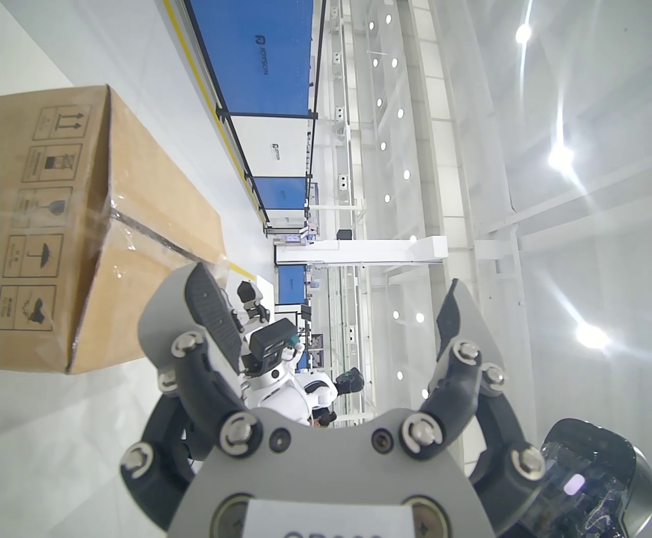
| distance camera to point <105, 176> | 0.19 metres. |
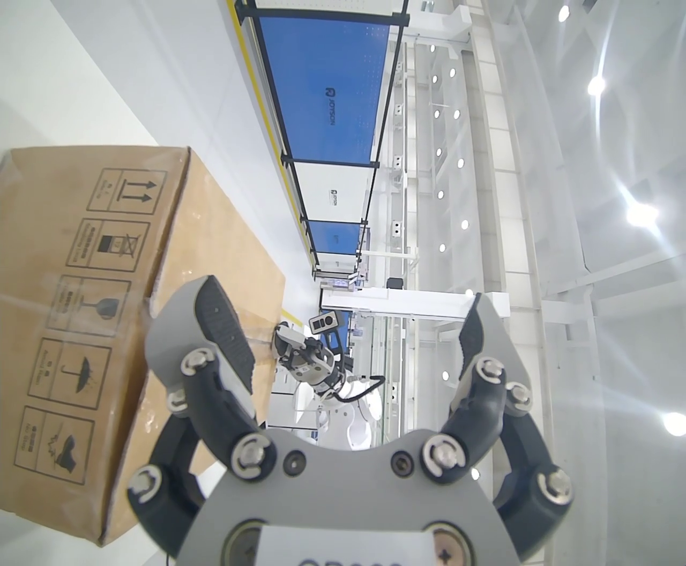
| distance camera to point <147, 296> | 0.14 metres. |
